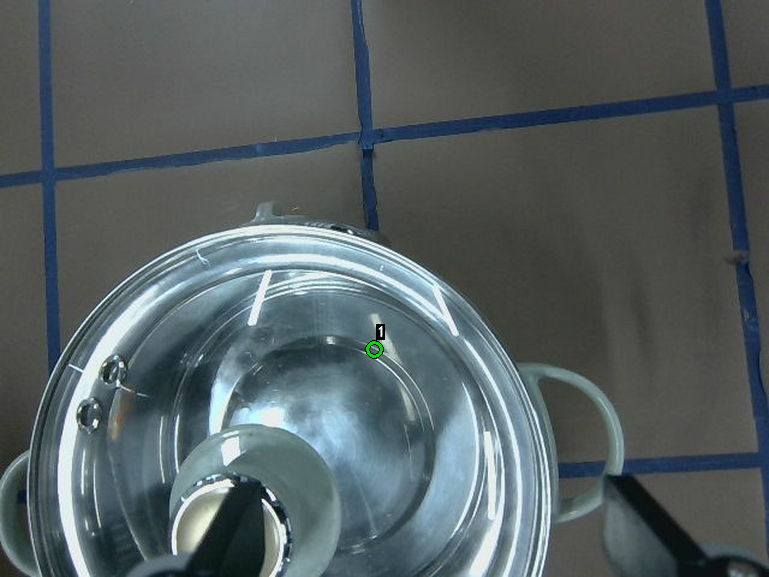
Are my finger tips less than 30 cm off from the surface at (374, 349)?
Yep.
